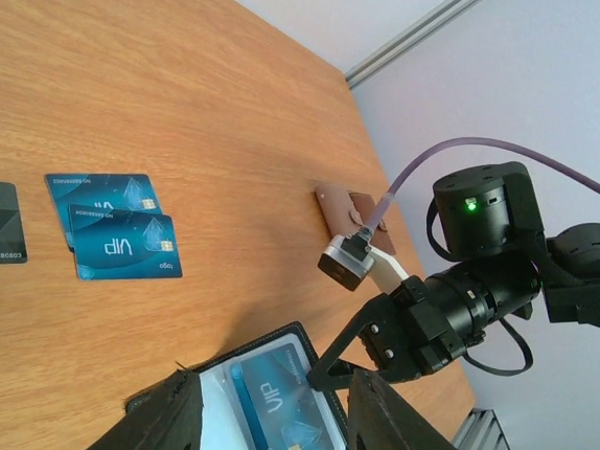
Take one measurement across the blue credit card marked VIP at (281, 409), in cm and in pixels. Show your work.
Real span ≈ 5.2 cm
Endpoints: (248, 423), (313, 398)
Span in the image = √((313 - 248)² + (423 - 398)²) = 70 px
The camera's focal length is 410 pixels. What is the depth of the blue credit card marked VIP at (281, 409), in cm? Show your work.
Depth = focal length × real span / span in the image = 410 × 5.2 / 70 = 30.5 cm
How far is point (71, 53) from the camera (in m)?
0.331
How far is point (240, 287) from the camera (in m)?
0.375
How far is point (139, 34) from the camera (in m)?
0.405
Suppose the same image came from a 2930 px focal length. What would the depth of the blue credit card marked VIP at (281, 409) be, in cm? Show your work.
Depth = focal length × real span / span in the image = 2930 × 5.2 / 70 = 217.7 cm
